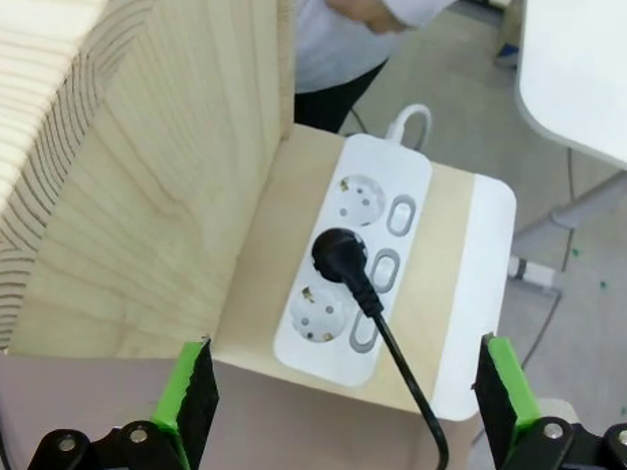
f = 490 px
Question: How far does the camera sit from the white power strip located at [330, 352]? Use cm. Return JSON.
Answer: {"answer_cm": 31.7}

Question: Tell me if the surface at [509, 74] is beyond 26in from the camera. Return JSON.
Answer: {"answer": true}

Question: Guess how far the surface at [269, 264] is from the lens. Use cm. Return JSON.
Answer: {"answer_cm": 37.0}

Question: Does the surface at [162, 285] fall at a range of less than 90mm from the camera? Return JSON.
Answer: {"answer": false}

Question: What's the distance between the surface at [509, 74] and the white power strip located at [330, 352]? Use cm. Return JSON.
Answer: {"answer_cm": 151.0}

